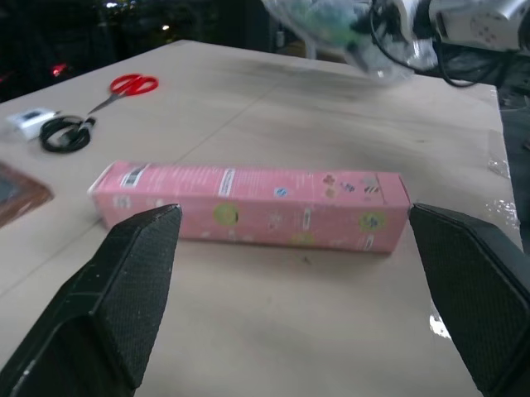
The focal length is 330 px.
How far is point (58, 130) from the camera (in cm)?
44.5
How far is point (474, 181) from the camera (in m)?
0.368
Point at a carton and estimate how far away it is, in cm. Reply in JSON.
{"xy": [339, 210], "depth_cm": 25.5}
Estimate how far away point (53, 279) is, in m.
0.257
